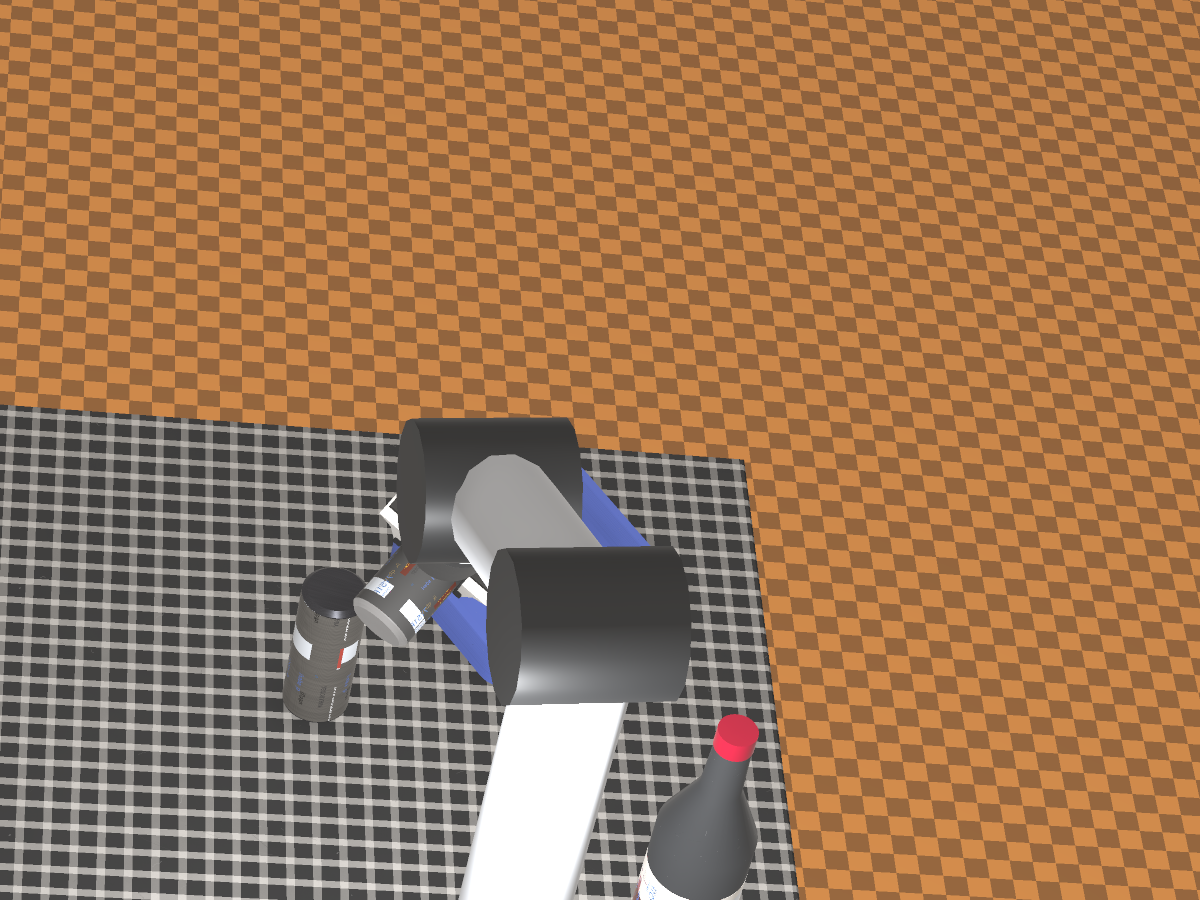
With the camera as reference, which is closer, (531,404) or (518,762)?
(518,762)

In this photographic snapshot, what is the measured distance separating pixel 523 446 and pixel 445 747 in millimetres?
459

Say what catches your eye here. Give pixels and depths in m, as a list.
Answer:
- can (324,646): 3.140 m

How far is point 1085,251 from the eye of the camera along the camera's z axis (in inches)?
204.04

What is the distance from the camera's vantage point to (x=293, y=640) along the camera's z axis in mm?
3166

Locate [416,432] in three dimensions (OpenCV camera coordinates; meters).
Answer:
(-0.128, -0.012, 2.832)

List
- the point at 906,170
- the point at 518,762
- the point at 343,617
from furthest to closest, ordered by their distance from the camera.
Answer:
the point at 906,170, the point at 343,617, the point at 518,762

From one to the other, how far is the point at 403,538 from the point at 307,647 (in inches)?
11.69

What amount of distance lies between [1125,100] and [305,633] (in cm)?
252.7

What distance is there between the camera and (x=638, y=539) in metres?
3.360

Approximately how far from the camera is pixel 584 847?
277.0 cm

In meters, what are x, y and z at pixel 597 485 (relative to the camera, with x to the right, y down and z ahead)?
(-0.002, 0.030, 3.394)

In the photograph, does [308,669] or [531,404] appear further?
[531,404]

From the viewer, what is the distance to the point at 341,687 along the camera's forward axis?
10.446 ft

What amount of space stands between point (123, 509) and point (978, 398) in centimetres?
184.1

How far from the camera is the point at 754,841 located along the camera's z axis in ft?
9.697

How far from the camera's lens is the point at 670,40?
17.482 feet

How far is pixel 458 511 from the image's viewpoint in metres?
2.798
